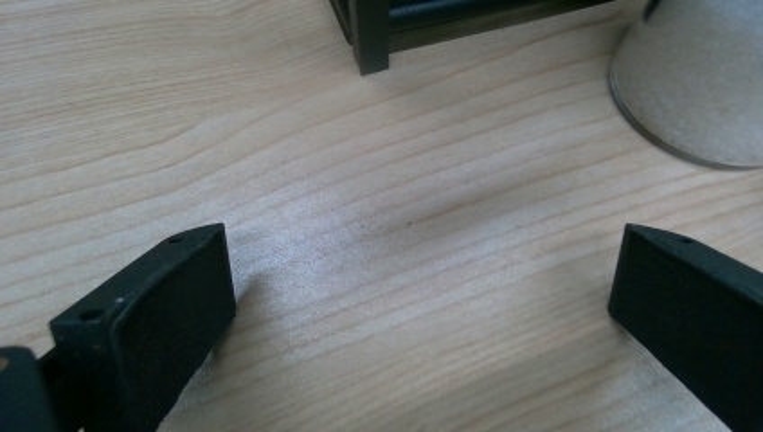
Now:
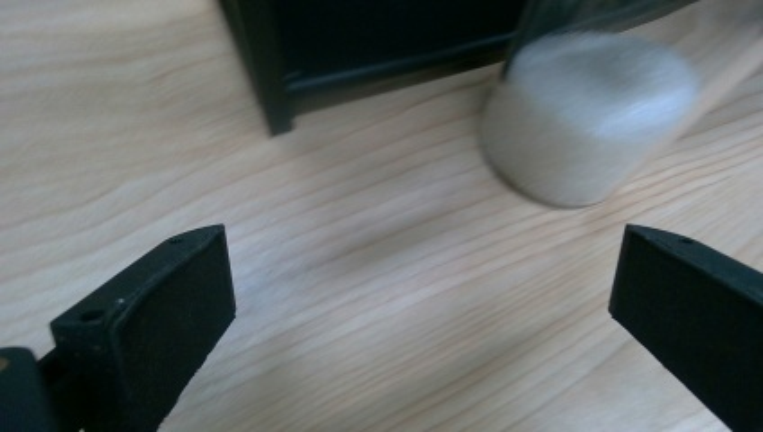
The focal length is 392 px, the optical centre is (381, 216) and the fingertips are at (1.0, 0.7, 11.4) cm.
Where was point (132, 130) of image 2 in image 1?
[212, 65]
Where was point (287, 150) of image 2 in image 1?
[381, 90]
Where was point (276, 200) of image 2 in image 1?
[368, 145]
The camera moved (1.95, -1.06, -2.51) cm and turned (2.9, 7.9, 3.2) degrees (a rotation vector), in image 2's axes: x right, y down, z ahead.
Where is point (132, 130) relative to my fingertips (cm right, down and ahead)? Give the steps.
Match in image 1: (212, 65)
Lens distortion: small
Without the rotation = (212, 65) rotated by (-2.9, -7.9, -3.2) degrees = (139, 89)
Shift in y = 89 - 130 = -41 px
Pixels from centre = 89 - 216 = -127 px
Depth = (focal length * move down - pixels from centre * move ahead) / shift = (392 * (-1.06) - (-127) * (-2.51)) / (-41) = (-415.52 - 318.77) / (-41) = -734.29 / (-41) = 17.9 cm
Right of the camera = (x - centre x) * depth / focal length = (132 - 381) * 17.9 / 392 = -11.4 cm
Down from the camera = (y - centre y) * depth / focal length = (130 - 216) * 17.9 / 392 = -3.9 cm
Offset = (right, down, depth) - fingertips = (-11.4, -3.9, 17.9) - (1.0, 0.7, 11.4) = (-12.4, -4.6, 6.5) cm
Is that point where the fingertips would close? no
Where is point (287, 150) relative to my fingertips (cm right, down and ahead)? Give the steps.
Match in image 1: (381, 90)
Lens distortion: small
Without the rotation = (381, 90) rotated by (-2.9, -7.9, -3.2) degrees = (321, 112)
Shift in y = 112 - 150 = -38 px
Pixels from centre = 112 - 216 = -104 px
Depth = (focal length * move down - pixels from centre * move ahead) / shift = (392 * (-1.06) - (-104) * (-2.51)) / (-38) = (-415.52 - 261.04) / (-38) = -676.56 / (-38) = 17.8 cm
Right of the camera = (x - centre x) * depth / focal length = (287 - 381) * 17.8 / 392 = -4.3 cm
Down from the camera = (y - centre y) * depth / focal length = (150 - 216) * 17.8 / 392 = -3.0 cm
Offset = (right, down, depth) - fingertips = (-4.3, -3.0, 17.8) - (1.0, 0.7, 11.4) = (-5.3, -3.7, 6.4) cm
Is that point where the fingertips would close? no
